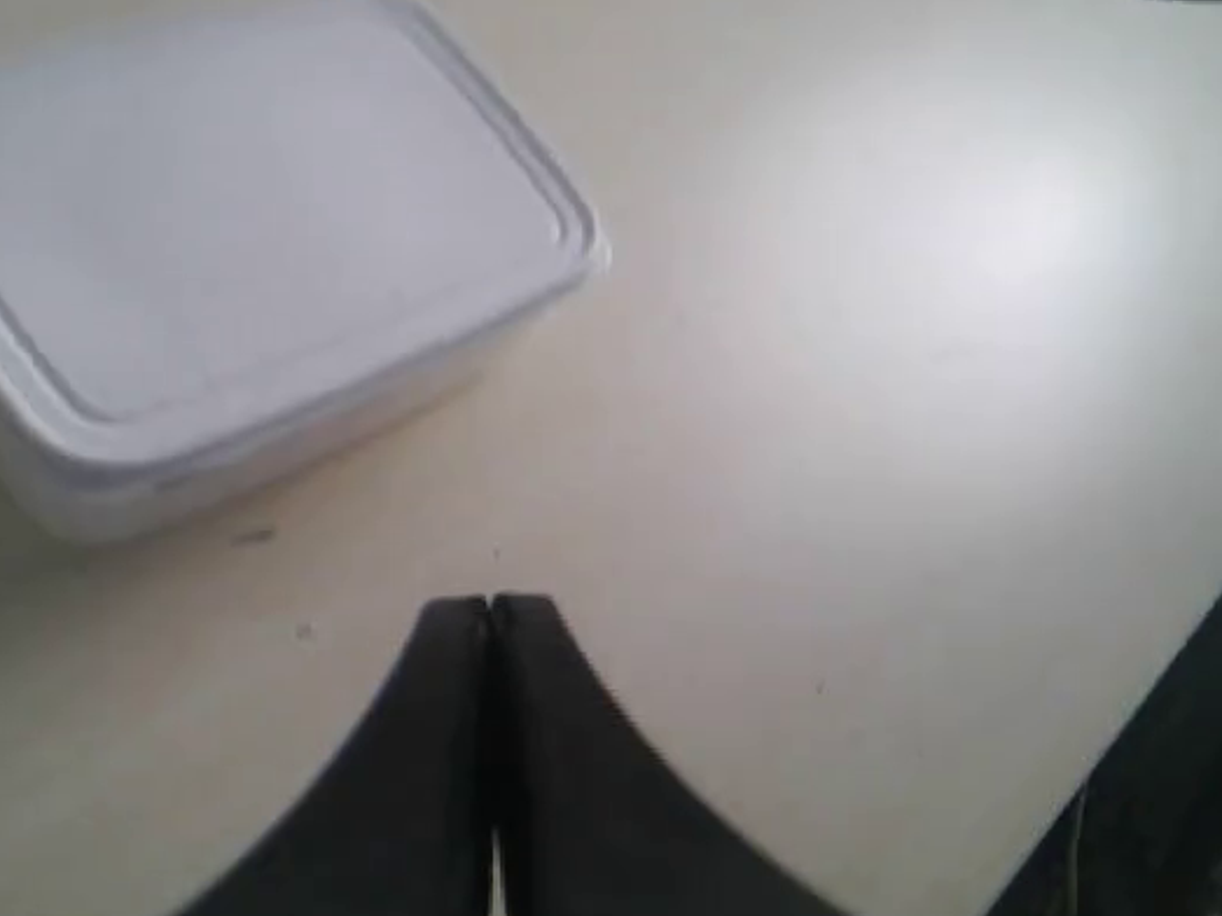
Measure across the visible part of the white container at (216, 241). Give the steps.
Actual span: about 13.6 cm
Edges: (150, 25), (330, 453)
Span in pixels = sqrt((330 - 150)^2 + (453 - 25)^2) = 464 px
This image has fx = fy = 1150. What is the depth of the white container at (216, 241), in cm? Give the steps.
Depth = focal length * actual span / span in pixels = 1150 * 13.6 / 464 = 33.7 cm
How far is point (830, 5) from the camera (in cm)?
56.9
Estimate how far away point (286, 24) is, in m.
0.359
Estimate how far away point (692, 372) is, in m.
0.417
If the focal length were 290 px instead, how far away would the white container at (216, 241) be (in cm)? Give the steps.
Depth = focal length * actual span / span in pixels = 290 * 13.6 / 464 = 8.5 cm
